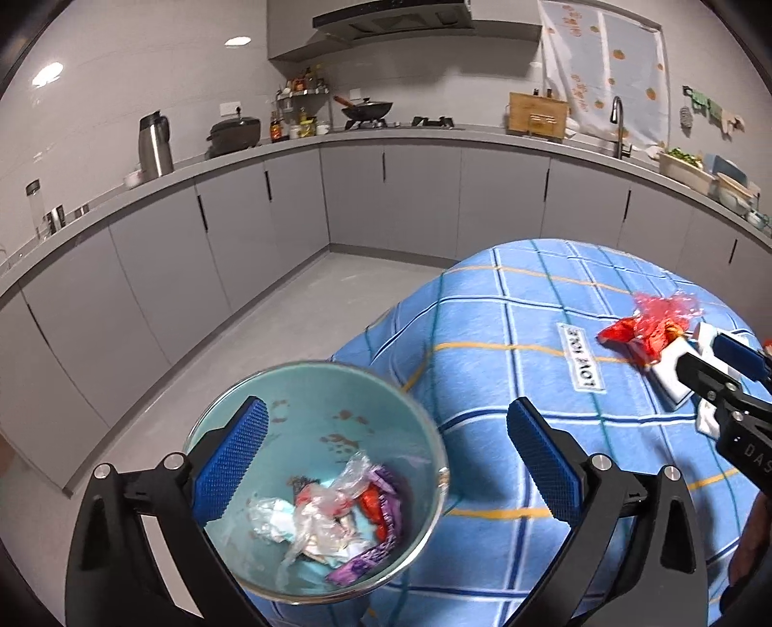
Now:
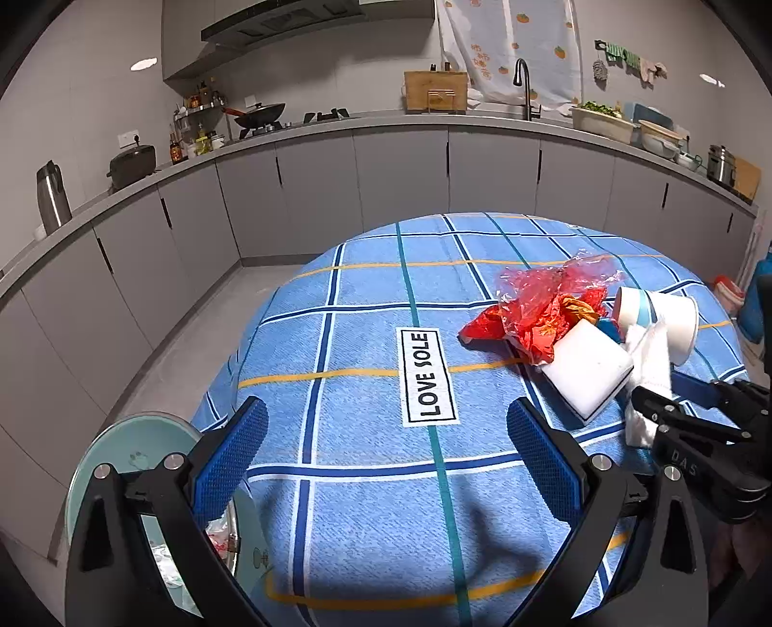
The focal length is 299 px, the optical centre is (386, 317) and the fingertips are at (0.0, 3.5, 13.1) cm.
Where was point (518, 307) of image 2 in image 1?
[645, 321]
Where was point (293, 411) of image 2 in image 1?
[498, 370]
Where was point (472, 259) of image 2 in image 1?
[596, 283]
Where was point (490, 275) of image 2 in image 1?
[609, 297]
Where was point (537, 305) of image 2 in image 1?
[653, 322]
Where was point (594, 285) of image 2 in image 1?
[685, 316]
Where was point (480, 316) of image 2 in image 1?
[616, 323]
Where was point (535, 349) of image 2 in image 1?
[651, 351]
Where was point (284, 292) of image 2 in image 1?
[454, 278]
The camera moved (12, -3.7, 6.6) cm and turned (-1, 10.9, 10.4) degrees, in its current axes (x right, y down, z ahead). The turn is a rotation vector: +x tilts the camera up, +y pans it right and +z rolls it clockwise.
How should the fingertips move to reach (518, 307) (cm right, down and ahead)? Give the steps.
In image 1: (645, 321)
Lens distortion: too large to triangulate
Depth: about 20.2 cm
Right of the camera: about 9.6 cm
Down from the camera: about -0.7 cm
Offset = (right, down, depth) - fingertips = (9.6, -0.7, 20.2) - (0.0, 3.5, 13.1) = (9.6, -4.2, 7.1) cm
Would the fingertips close on that exact spot? no
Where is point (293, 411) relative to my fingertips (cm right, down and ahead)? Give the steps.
In image 1: (498, 370)
Lens distortion: too large to triangulate
Depth: about 19.2 cm
Right of the camera: about -6.4 cm
Down from the camera: about 6.5 cm
Offset = (right, down, depth) - fingertips = (-6.4, 6.5, 19.2) - (0.0, 3.5, 13.1) = (-6.4, 3.0, 6.1) cm
Would the fingertips close on that exact spot? no
